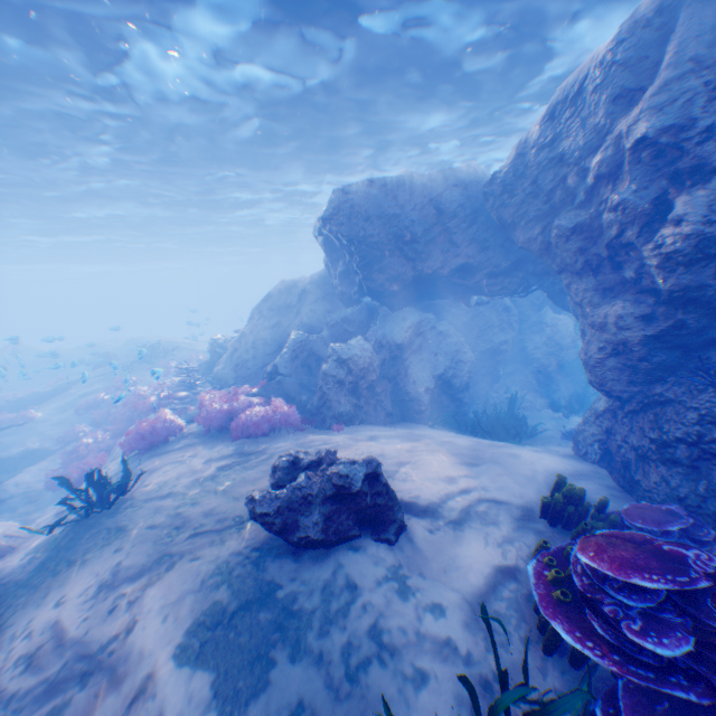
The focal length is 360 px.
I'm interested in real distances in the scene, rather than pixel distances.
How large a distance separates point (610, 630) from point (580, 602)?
1.26ft

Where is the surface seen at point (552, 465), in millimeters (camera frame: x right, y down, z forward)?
(3961, 2203, 7305)

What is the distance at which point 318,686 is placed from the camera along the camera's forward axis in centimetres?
347

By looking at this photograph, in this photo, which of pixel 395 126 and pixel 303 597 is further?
pixel 395 126

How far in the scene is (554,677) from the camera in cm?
375

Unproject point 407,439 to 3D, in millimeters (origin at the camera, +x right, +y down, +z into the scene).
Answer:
(1141, 1859, 8203)

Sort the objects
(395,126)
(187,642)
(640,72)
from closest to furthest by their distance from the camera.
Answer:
1. (187,642)
2. (640,72)
3. (395,126)

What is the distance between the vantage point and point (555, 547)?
14.5 ft

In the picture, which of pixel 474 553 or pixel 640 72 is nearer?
pixel 474 553

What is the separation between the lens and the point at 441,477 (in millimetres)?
6359

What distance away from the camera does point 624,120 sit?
250 inches

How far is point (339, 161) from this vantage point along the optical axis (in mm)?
19719

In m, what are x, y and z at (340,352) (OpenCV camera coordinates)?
(-0.50, -0.14, 10.23)

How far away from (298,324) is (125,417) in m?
8.30

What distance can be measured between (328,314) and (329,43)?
27.1 feet

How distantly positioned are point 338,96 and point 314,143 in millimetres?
4115

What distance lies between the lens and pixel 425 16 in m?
9.80

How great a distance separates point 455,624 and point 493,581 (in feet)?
2.68

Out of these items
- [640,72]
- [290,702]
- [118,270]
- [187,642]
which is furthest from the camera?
[118,270]

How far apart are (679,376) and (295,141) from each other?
17.2 metres

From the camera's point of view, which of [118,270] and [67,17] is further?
[118,270]

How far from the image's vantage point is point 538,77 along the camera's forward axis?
13094 millimetres

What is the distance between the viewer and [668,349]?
6.32 meters
